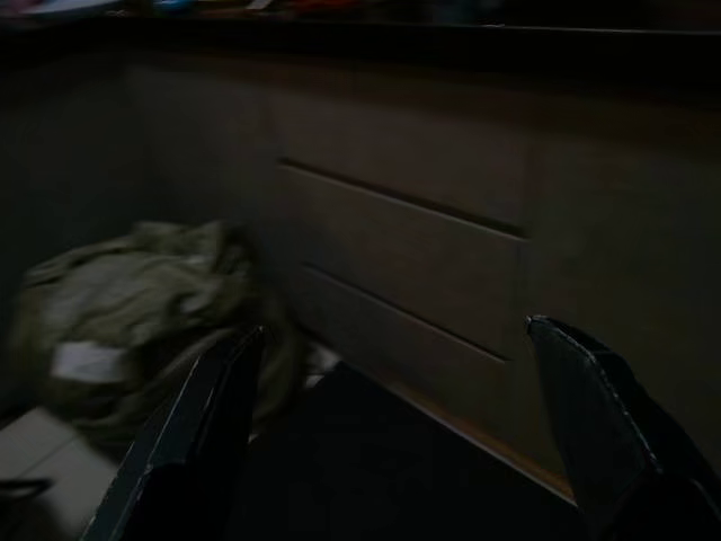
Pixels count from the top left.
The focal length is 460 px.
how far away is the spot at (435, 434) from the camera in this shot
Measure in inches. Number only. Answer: 36.7
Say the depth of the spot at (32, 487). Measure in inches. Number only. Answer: 37.8
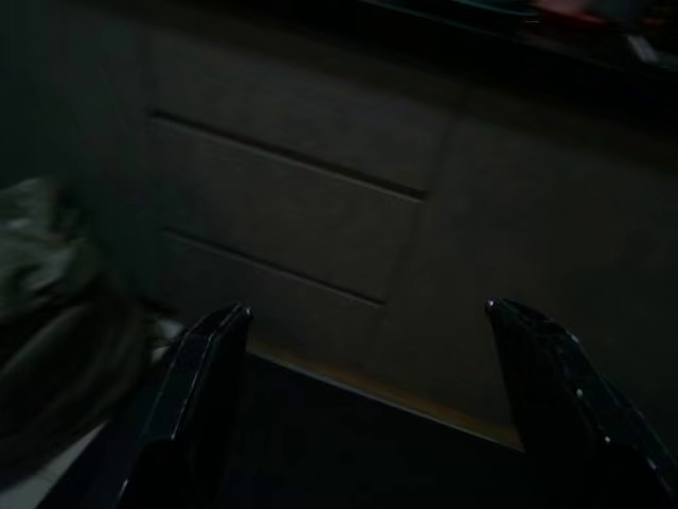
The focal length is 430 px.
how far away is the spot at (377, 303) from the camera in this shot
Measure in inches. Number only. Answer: 31.0
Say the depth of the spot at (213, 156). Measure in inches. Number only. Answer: 27.0
